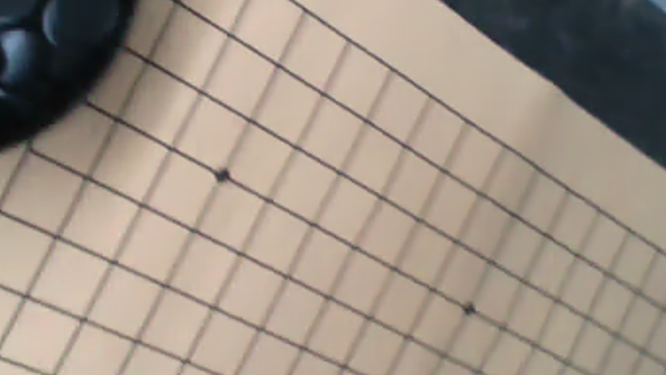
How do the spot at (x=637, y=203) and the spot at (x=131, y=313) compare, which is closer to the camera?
spot at (x=131, y=313)

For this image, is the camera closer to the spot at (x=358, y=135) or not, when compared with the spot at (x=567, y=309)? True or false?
true

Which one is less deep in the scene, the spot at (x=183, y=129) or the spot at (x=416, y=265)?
spot at (x=183, y=129)

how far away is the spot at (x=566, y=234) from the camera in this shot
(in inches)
16.5

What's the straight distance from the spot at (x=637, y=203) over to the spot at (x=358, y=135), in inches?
6.4

